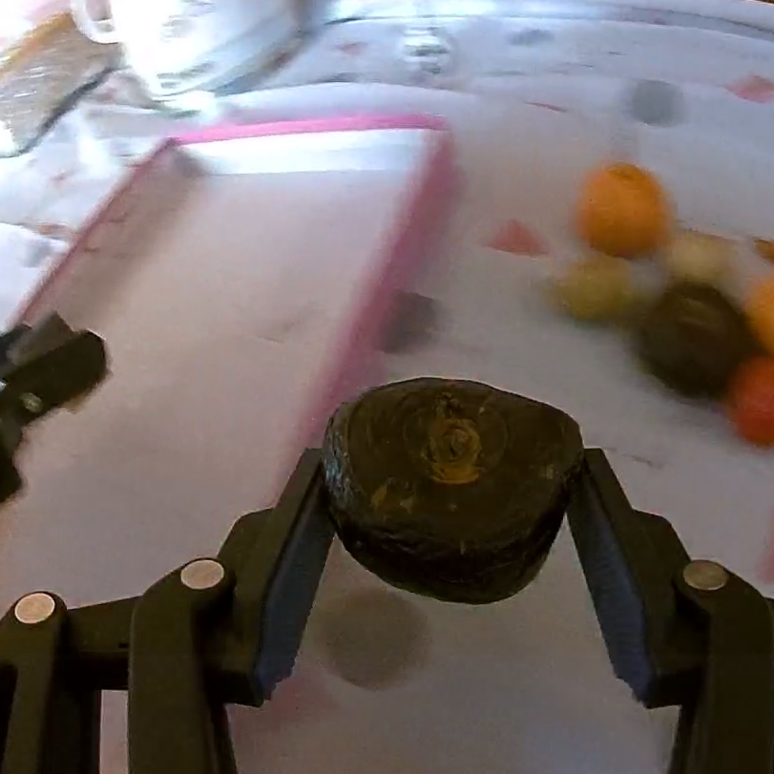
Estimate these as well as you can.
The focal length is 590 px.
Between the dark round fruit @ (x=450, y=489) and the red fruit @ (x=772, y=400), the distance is 0.12m.
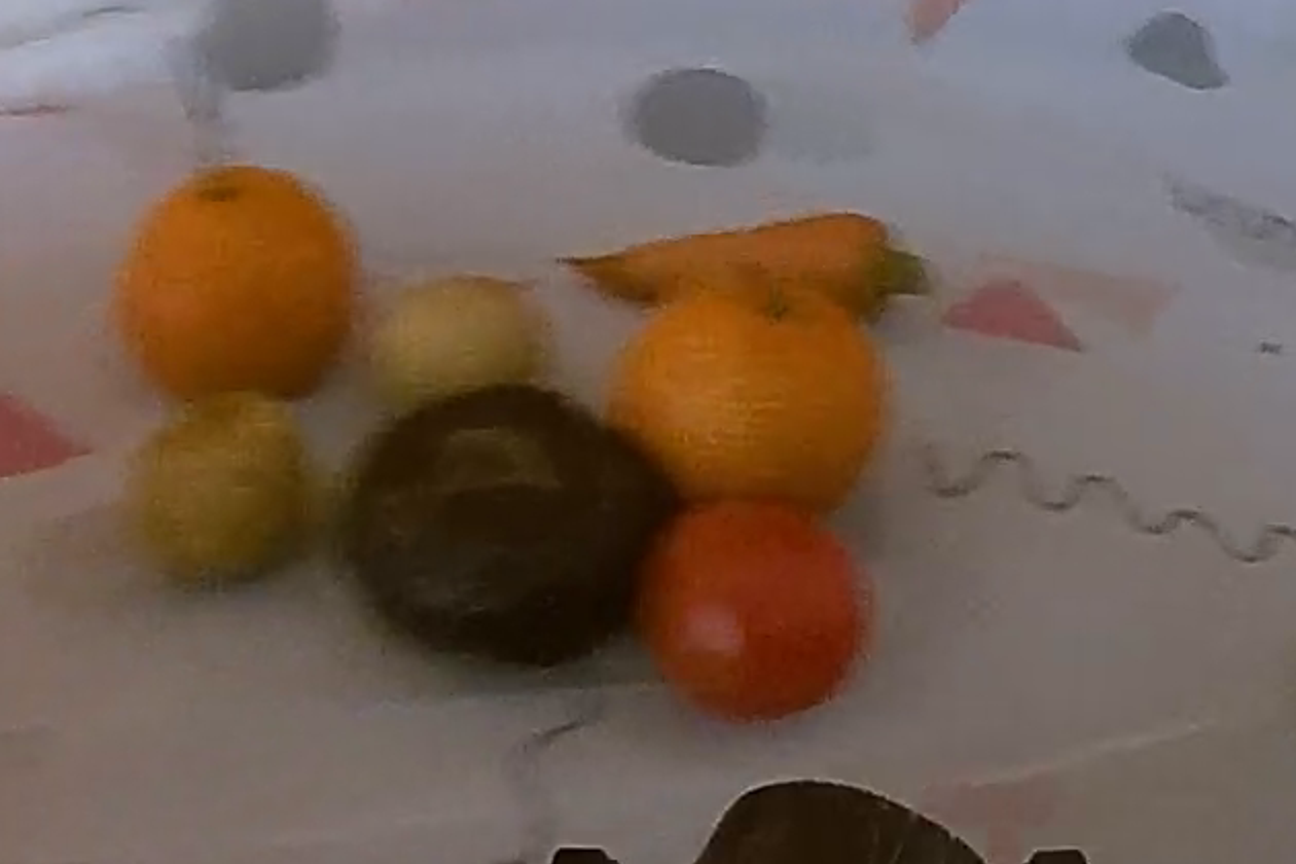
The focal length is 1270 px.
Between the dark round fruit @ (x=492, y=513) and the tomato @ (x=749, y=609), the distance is 0.04m.
